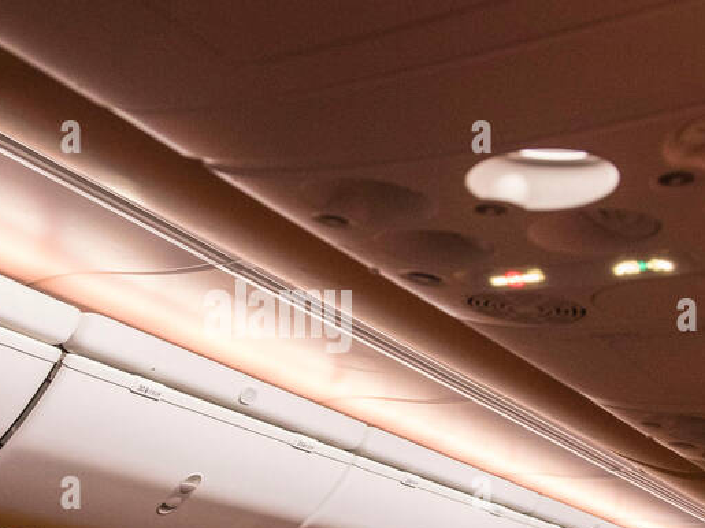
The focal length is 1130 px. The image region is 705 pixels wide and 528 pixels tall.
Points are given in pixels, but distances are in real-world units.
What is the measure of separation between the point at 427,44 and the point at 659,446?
728 centimetres

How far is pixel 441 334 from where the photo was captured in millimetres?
6792

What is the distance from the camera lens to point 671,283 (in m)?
4.58

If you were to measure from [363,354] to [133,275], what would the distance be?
6.49 ft

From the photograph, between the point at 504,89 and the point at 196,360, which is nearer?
the point at 504,89

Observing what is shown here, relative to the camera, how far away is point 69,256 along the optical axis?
18.6 feet

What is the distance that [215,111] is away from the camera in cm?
309

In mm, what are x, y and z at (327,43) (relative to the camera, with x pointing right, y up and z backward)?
(-62, 513, -2722)

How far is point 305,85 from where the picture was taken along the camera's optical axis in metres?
2.94

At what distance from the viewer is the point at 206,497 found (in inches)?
309

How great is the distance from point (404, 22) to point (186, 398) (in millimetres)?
4832

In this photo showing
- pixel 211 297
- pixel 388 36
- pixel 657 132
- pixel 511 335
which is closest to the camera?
pixel 388 36

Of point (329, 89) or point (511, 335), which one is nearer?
point (329, 89)

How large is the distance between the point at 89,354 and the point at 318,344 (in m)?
1.51

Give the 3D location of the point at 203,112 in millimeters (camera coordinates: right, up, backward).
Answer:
(-407, 405, -3097)

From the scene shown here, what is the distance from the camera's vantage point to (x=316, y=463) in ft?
28.0

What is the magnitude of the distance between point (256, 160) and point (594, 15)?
3.80 ft

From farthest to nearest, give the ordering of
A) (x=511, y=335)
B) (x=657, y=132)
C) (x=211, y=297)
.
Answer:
(x=211, y=297)
(x=511, y=335)
(x=657, y=132)

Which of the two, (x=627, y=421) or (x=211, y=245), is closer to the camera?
(x=211, y=245)

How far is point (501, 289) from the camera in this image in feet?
15.1

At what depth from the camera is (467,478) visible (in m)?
10.5

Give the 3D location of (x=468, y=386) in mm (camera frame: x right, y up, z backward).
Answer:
(807, -864, -7915)

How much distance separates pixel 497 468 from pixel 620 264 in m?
6.68
